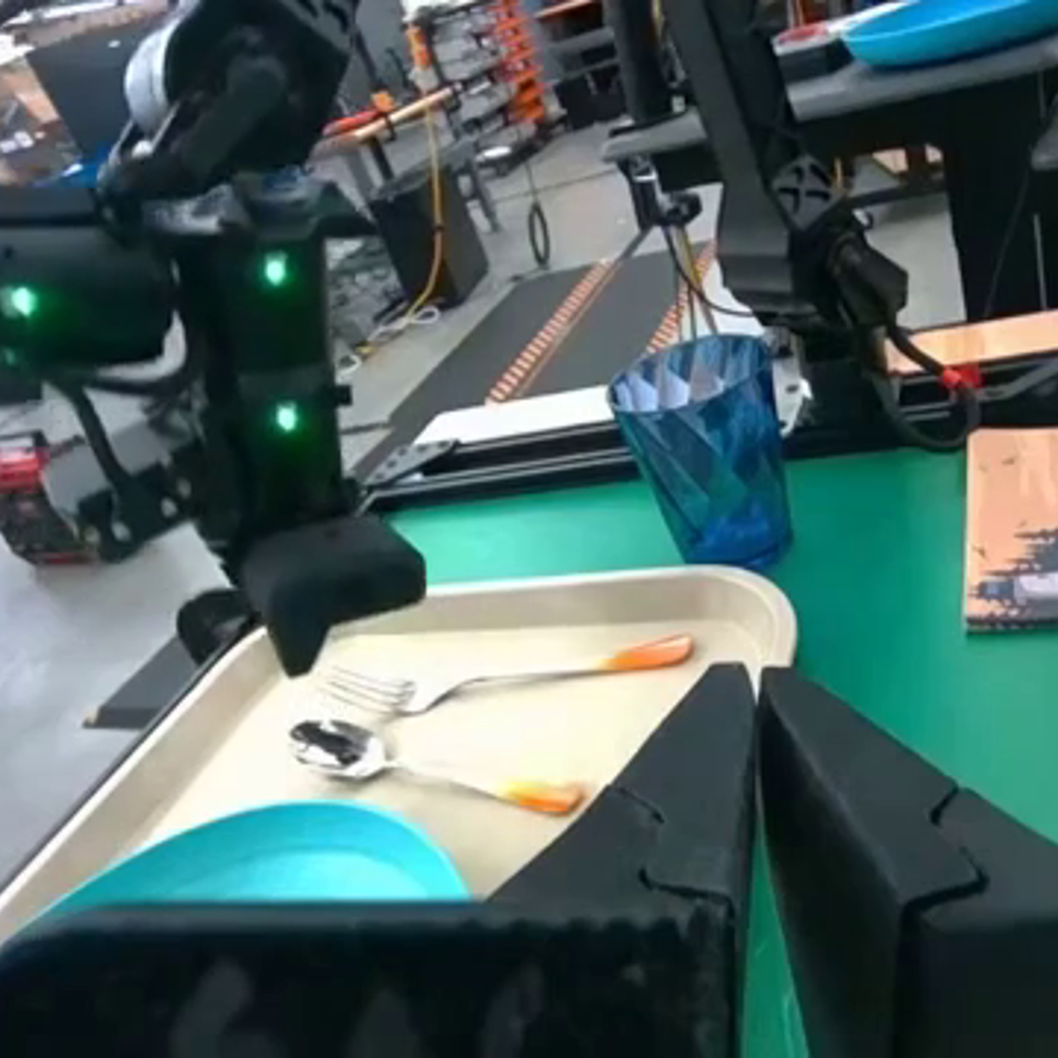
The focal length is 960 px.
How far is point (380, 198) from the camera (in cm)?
460.2
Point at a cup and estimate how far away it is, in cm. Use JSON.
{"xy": [709, 421], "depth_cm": 48.3}
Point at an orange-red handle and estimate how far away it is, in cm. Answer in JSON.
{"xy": [665, 650], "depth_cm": 48.5}
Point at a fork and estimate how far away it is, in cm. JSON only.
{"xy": [389, 695], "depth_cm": 53.1}
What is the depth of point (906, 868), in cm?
6.2
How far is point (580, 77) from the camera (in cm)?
560.9
